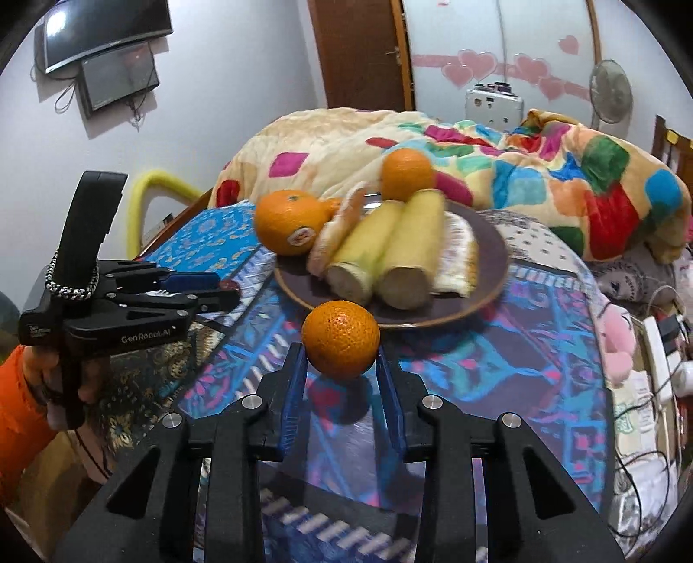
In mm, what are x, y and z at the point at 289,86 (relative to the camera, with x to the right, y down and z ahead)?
(-426, -1750, 1834)

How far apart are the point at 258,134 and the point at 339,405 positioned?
0.811m

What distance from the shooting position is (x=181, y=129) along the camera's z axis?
3.513ft

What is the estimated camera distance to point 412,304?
0.155 m

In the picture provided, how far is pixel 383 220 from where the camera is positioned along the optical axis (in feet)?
0.668

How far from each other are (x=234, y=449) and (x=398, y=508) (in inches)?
3.48

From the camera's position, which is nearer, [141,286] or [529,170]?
[141,286]

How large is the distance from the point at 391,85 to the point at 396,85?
51 millimetres

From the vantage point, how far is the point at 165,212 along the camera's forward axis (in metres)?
1.140

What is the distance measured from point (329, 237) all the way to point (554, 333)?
174 mm

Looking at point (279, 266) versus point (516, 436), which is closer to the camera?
point (516, 436)

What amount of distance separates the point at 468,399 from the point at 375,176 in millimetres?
404

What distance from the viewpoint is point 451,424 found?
0.213 feet

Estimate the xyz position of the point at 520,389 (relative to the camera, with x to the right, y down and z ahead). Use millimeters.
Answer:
(107, 60, 122)

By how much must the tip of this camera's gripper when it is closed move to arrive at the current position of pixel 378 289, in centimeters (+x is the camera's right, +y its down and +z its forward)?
(2.3, -3.5, 2.9)

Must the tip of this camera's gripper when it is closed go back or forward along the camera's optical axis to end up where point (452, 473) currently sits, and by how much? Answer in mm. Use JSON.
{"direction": "back", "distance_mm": 81}

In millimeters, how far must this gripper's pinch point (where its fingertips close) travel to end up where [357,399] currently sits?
29

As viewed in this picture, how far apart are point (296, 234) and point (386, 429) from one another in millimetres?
143

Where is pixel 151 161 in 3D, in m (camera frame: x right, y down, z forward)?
(-0.917, -0.615, 0.968)

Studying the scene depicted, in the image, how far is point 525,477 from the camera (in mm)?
42

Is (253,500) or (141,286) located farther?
(141,286)

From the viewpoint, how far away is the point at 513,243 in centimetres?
20.9

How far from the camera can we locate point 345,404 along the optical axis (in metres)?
0.137

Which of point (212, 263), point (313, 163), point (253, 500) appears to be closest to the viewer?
point (253, 500)

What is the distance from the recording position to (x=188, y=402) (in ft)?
0.477

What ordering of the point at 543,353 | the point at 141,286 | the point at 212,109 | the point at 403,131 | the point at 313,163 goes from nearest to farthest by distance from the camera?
1. the point at 543,353
2. the point at 141,286
3. the point at 313,163
4. the point at 403,131
5. the point at 212,109

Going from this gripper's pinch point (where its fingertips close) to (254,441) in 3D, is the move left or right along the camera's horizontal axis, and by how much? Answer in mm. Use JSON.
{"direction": "left", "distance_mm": 25}
